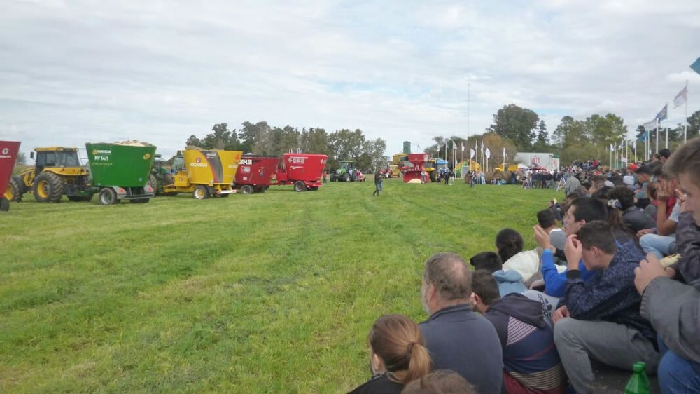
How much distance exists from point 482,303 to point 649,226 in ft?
10.6

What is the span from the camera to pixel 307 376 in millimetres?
4707

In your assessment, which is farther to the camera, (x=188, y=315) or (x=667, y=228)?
(x=188, y=315)

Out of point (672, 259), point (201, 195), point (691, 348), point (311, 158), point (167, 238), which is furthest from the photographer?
point (311, 158)

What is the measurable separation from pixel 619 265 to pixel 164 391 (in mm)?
3534

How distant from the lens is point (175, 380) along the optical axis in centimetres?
458

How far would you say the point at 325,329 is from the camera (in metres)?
5.90

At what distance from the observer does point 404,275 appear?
8.26m

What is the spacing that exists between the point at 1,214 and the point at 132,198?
5385 millimetres

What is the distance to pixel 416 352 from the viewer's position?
7.69 ft

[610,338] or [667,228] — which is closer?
[610,338]

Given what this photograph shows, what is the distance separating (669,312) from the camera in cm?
227

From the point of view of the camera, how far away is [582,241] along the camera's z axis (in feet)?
10.7

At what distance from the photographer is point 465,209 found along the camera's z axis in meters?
18.8

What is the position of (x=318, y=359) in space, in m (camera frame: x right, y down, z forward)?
(-0.29, 1.52, 5.02)

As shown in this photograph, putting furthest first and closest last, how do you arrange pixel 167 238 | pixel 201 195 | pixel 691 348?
pixel 201 195
pixel 167 238
pixel 691 348

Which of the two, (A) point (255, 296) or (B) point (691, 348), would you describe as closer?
(B) point (691, 348)

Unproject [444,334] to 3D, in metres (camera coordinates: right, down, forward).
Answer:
(0.49, 0.71, 2.79)

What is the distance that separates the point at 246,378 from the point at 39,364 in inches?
80.3

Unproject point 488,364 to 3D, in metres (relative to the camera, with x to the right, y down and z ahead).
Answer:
(0.72, 0.88, 2.81)

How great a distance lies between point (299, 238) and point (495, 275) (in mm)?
8303

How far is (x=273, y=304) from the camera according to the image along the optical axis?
6770 millimetres

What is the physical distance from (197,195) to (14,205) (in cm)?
772
